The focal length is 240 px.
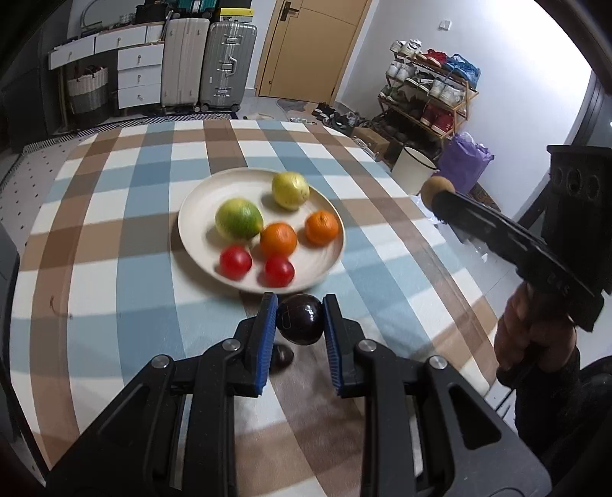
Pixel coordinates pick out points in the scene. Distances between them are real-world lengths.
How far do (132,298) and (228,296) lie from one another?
10.1cm

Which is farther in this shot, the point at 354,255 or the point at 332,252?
the point at 354,255

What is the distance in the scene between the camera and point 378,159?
1.59 m

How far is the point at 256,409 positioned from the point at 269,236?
6.59 inches

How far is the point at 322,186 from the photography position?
0.39m

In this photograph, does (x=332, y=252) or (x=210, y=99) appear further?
(x=210, y=99)

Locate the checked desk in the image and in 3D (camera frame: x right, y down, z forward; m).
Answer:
(126,306), at (-0.167, 0.065, 0.176)

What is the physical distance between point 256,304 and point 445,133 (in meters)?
1.57

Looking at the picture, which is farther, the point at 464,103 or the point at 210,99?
the point at 210,99

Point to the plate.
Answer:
(199, 213)

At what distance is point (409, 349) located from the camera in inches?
9.02

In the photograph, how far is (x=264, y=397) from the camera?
0.540 feet

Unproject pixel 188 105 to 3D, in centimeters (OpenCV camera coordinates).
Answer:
(-84.6, -102.4, 144.1)

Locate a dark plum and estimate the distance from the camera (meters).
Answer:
(299, 319), 0.110 meters

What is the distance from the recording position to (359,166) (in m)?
0.49

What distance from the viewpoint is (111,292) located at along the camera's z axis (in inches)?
6.99

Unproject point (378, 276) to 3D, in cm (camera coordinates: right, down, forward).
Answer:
(10.2, 4.8, 29.2)

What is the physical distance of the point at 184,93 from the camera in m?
1.35

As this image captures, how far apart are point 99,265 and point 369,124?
79.39 inches

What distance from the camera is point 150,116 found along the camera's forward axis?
1.33 m
